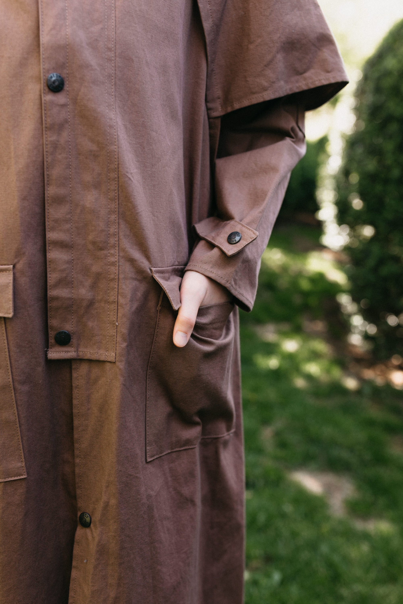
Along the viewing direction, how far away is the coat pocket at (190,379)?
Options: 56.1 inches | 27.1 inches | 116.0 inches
27.1 inches
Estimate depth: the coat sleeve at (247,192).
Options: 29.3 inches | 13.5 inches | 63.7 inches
29.3 inches
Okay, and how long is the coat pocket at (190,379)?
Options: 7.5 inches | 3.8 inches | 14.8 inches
7.5 inches
